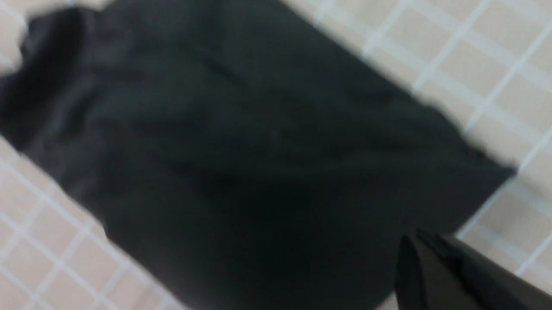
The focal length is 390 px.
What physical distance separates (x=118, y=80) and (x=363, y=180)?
0.225m

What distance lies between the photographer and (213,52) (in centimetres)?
33.3

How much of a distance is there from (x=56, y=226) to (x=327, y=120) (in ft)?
0.835

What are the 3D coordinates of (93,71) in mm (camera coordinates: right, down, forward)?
(-166, -79, 343)

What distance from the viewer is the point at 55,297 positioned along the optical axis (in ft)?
1.132

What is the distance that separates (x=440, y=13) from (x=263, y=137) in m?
0.167

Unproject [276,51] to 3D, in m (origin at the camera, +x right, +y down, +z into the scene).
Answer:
(-0.006, -0.092, 0.324)

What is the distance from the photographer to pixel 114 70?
34.1cm

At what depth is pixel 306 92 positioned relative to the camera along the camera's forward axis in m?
0.317

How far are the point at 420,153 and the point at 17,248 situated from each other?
359mm

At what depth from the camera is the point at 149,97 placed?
33.3 cm

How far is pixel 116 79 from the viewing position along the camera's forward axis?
34.0 centimetres

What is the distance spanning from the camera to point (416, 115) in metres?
0.301

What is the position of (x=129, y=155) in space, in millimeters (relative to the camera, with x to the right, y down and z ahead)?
(-131, -6, 334)

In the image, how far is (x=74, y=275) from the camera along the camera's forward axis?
342 millimetres

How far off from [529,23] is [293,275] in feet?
0.853

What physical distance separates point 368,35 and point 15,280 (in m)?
0.375

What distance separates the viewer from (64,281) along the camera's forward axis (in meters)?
0.344
